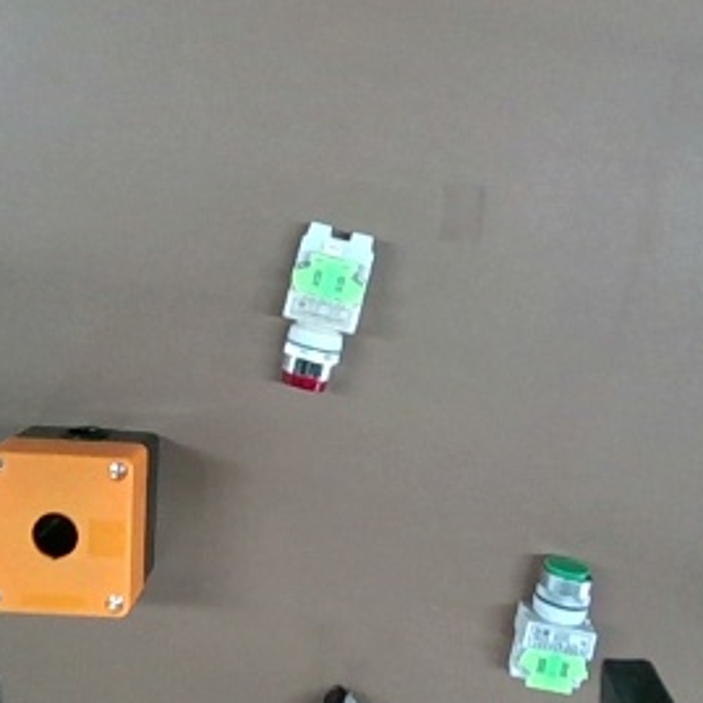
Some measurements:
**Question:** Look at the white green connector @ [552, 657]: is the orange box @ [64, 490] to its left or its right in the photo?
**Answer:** left

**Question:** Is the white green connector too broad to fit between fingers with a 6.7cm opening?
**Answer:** No.

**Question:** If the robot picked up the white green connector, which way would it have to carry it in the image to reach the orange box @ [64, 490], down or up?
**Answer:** up

